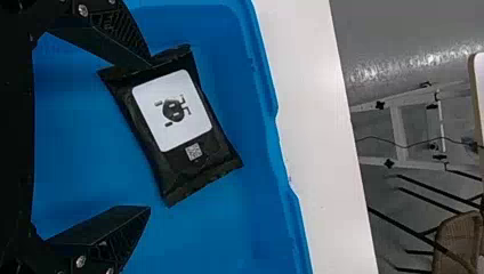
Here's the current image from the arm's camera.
How wide is the white label at (168, 99) where the fingers would close on it in m? Format: JSON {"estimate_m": 0.057}
What's the camera's distance to the black packet in m? Format: JSON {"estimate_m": 0.249}
